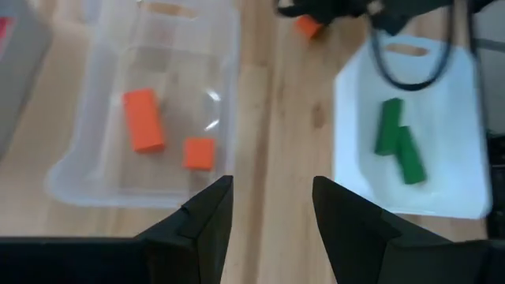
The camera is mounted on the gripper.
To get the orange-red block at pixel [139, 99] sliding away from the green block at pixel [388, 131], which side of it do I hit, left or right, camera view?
right
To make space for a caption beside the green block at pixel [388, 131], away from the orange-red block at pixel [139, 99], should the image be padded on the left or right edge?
right
